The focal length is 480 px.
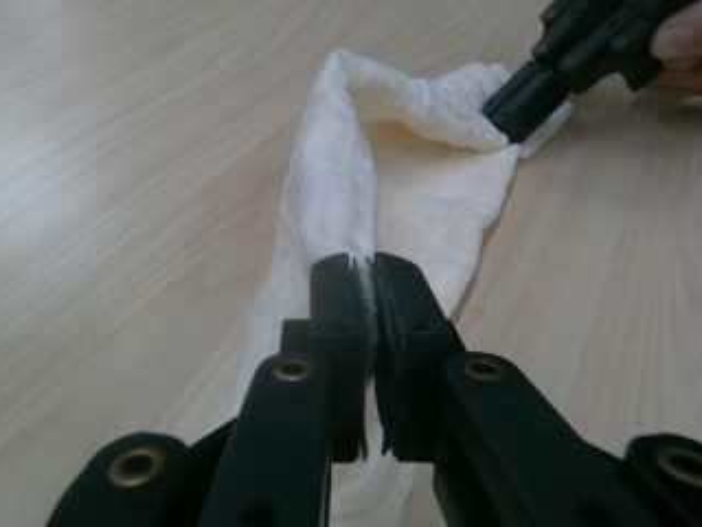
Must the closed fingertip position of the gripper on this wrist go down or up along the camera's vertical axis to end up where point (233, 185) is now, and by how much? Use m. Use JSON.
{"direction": "up", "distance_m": 0.047}

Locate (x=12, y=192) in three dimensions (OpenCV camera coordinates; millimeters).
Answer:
(-166, -35, 221)

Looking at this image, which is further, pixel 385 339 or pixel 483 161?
pixel 483 161

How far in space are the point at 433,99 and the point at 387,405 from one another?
18.9cm

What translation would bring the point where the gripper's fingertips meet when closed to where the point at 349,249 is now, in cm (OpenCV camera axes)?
(-0.2, -1.1, 0.1)

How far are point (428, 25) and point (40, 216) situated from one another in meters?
0.30

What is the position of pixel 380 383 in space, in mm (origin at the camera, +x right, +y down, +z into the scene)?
(5, 22, 86)

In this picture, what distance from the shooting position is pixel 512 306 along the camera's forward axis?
0.21 metres

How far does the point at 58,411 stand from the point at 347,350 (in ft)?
0.45

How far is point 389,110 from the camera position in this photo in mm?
224

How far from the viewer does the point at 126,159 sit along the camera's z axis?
243mm

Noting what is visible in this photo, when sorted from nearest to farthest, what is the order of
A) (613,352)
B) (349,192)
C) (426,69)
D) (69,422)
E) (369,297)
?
(369,297)
(349,192)
(69,422)
(613,352)
(426,69)

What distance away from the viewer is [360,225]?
0.408 feet

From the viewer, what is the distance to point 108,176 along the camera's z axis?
234 mm

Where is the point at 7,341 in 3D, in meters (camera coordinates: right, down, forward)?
(-0.132, 0.030, 0.172)

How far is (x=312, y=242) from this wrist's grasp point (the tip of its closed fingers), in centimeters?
1.6

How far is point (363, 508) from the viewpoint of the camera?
5.58 inches

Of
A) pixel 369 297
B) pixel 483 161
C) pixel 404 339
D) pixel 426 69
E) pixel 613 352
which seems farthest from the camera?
pixel 426 69

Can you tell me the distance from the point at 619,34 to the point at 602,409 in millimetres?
180

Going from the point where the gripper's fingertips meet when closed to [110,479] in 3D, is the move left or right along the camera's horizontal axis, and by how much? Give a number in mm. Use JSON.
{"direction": "left", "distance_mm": 28}

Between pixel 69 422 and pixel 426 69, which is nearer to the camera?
pixel 69 422

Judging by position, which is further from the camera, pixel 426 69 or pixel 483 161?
pixel 426 69

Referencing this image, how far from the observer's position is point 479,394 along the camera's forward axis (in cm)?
6.4

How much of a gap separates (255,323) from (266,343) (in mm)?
14

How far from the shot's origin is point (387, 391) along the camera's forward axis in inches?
3.22

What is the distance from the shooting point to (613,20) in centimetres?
24.5

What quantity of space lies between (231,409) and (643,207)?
230 mm
